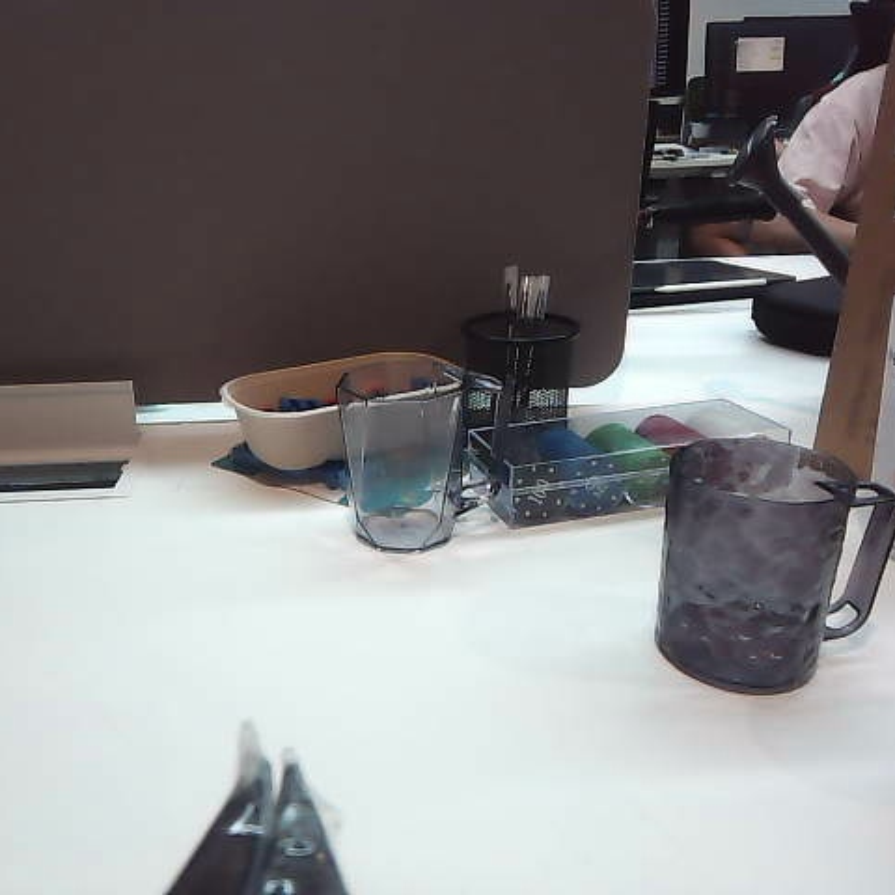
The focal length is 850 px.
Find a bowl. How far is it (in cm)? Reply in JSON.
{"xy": [306, 413], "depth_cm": 58.3}
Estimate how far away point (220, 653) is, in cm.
42.9
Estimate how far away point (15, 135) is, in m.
0.64
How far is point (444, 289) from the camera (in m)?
0.70
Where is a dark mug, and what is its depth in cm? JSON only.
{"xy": [750, 562], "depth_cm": 36.9}
